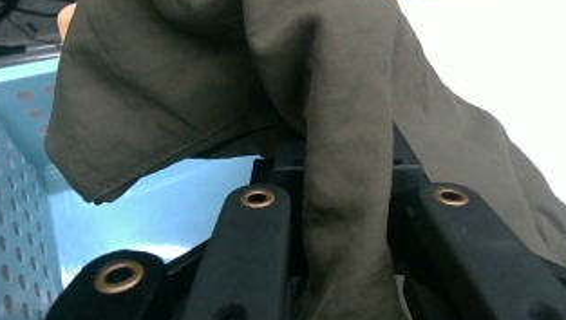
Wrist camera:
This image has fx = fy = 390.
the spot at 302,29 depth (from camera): 8.9 centimeters.
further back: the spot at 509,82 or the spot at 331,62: The spot at 509,82.
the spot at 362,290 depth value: 7.7 centimeters.
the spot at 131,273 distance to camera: 6.5 centimeters.
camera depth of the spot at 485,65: 42.4 centimeters.
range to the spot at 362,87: 8.1 centimeters.
